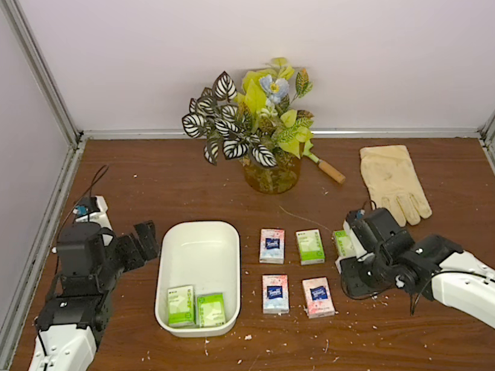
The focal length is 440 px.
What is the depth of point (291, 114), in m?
0.927
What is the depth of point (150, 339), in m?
0.872
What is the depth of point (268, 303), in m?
0.894
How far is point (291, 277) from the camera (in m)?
0.942
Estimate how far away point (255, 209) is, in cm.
109.6
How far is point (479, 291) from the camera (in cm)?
52.6
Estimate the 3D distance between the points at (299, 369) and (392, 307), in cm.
23.7
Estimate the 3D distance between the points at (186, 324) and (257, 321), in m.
0.144
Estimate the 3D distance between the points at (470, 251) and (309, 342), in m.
0.433
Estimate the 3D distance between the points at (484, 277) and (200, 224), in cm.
59.3
